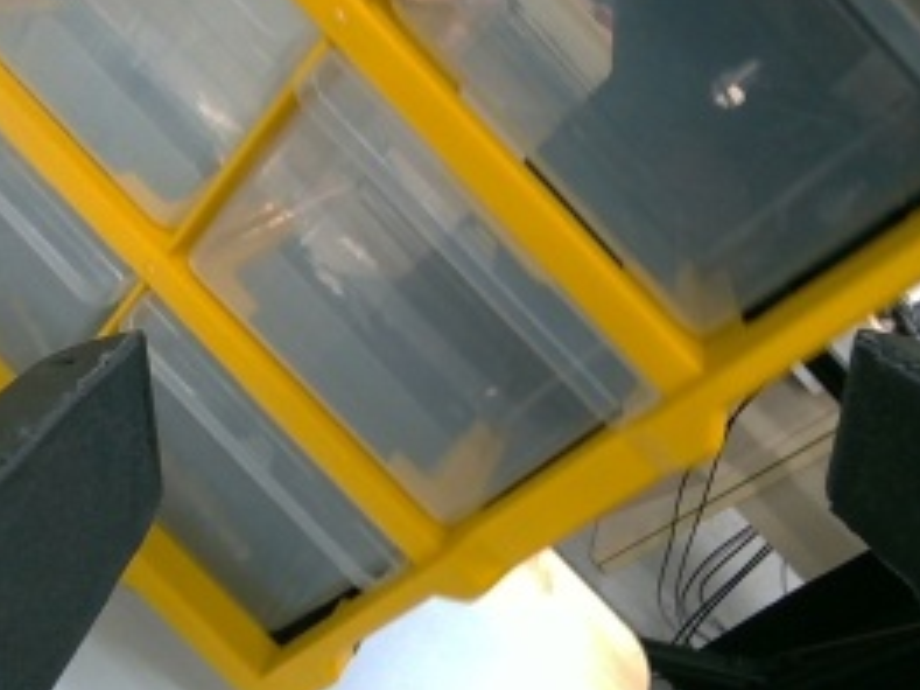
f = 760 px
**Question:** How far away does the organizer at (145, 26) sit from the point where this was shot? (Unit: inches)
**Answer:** I'd estimate 8.0 in.

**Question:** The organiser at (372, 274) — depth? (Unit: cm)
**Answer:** 20.6 cm, roughly.

